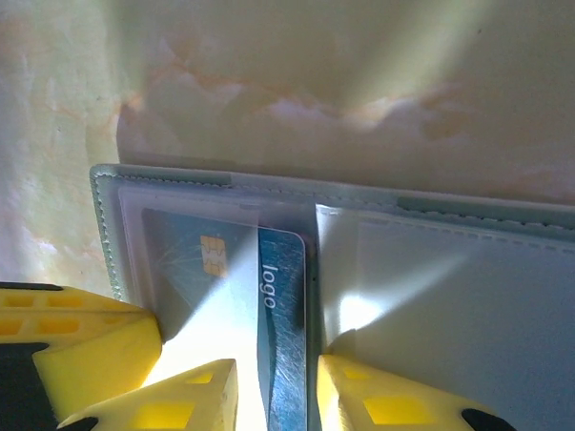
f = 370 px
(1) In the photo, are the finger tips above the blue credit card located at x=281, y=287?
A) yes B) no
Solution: B
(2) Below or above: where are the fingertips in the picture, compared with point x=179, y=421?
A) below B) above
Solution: B
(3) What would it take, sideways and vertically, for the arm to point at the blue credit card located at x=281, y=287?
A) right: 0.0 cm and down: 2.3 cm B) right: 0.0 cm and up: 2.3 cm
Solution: B
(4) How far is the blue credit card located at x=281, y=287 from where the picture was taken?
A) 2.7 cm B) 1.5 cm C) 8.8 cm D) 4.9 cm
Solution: C
